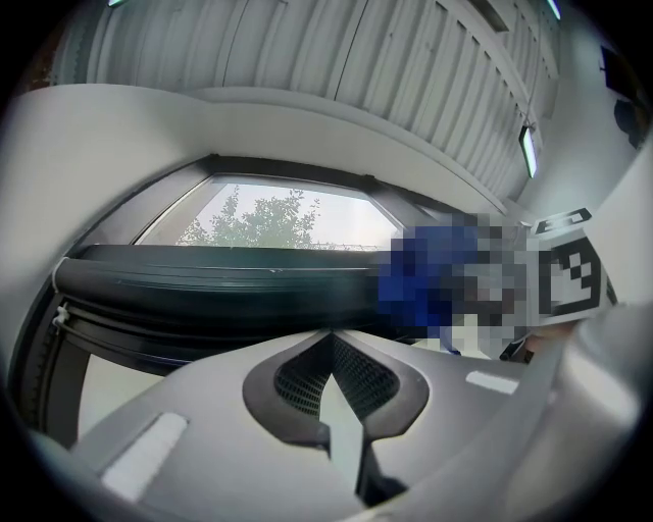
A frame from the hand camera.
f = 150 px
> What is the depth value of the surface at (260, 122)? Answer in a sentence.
Seen from the camera, the surface at (260, 122) lies at a depth of 60.9 cm.
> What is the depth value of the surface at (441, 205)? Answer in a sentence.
Seen from the camera, the surface at (441, 205) lies at a depth of 123.4 cm.
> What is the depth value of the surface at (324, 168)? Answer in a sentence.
Seen from the camera, the surface at (324, 168) lies at a depth of 87.2 cm.
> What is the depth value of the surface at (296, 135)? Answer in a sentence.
Seen from the camera, the surface at (296, 135) lies at a depth of 70.0 cm.
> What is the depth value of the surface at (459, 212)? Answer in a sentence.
Seen from the camera, the surface at (459, 212) lies at a depth of 135.7 cm.
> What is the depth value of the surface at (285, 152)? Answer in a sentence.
Seen from the camera, the surface at (285, 152) lies at a depth of 75.0 cm.
